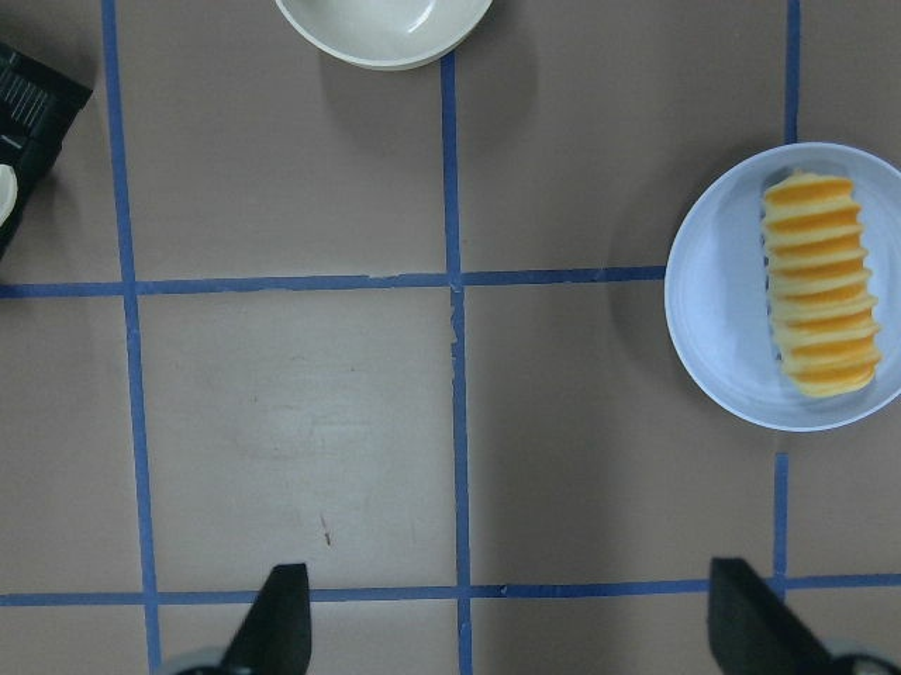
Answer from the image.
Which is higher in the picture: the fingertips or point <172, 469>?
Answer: In the picture, point <172, 469> appears higher than the fingertips.
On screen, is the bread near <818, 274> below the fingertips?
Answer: No.
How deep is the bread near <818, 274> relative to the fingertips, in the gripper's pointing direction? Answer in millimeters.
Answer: About 284 mm.
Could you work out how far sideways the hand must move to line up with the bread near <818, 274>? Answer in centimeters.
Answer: For the bread near <818, 274>: 22.7 cm right.
